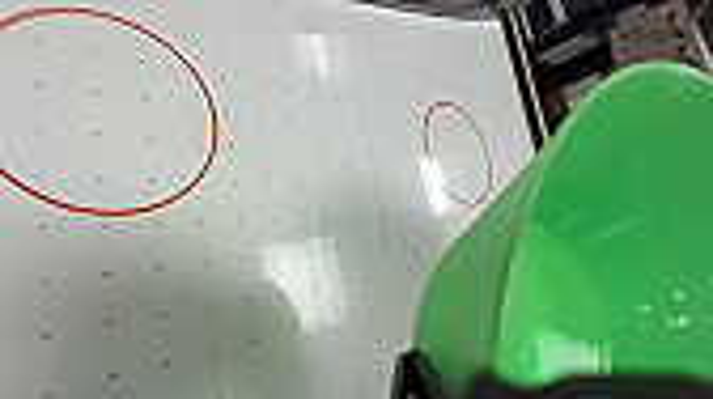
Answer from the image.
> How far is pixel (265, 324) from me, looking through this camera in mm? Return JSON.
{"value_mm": 249}
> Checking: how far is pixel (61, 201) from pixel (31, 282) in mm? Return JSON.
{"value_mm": 40}
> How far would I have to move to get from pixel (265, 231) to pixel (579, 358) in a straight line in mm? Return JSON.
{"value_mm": 196}
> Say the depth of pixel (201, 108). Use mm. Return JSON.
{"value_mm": 252}
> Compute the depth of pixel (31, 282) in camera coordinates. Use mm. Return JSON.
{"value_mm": 179}
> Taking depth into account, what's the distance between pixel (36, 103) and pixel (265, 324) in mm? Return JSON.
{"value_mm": 174}
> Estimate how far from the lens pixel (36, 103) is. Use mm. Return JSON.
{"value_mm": 195}
